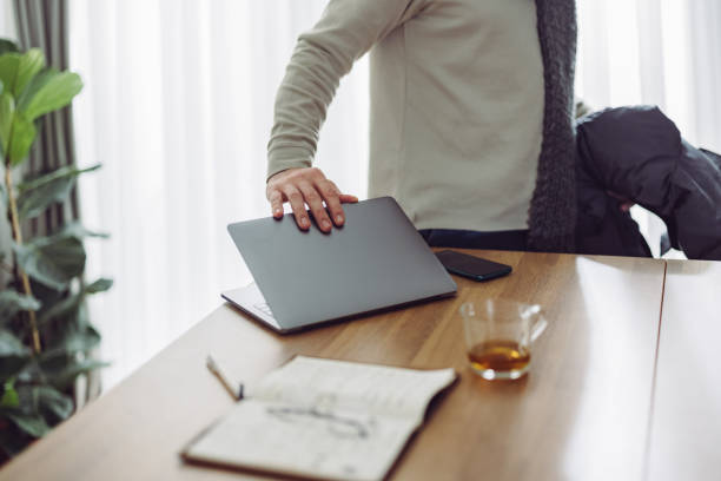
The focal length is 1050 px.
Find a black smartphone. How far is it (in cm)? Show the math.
Pixel: (471, 265)
Edge pixels: (436, 256), (508, 274)
Span in the image = sqrt((508 - 436)^2 + (274 - 256)^2) = 74 px
Real span ≈ 10.9 cm
Distance from the camera = focal length * real span / span in the image = 1050 * 10.9 / 74 = 154.7 cm
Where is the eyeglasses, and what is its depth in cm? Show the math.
Pixel: (329, 417)
Edge pixels: (266, 408), (369, 430)
Span in the image = sqrt((369 - 266)^2 + (430 - 408)^2) = 105 px
Real span ≈ 10.5 cm
Distance from the camera = focal length * real span / span in the image = 1050 * 10.5 / 105 = 105.0 cm
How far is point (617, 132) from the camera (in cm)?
175.2
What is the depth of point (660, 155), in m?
1.702
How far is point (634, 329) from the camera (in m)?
1.295
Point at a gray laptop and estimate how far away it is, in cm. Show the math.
Pixel: (336, 268)
Edge pixels: (223, 294), (435, 258)
Span in the image = sqrt((435 - 223)^2 + (294 - 258)^2) = 215 px
Real span ≈ 28.6 cm
Distance from the camera = focal length * real span / span in the image = 1050 * 28.6 / 215 = 139.7 cm
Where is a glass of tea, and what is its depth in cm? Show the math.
Pixel: (501, 336)
Edge pixels: (497, 379), (503, 300)
Span in the image = sqrt((503 - 497)^2 + (379 - 300)^2) = 79 px
Real span ≈ 8.8 cm
Distance from the camera = focal length * real span / span in the image = 1050 * 8.8 / 79 = 117.0 cm
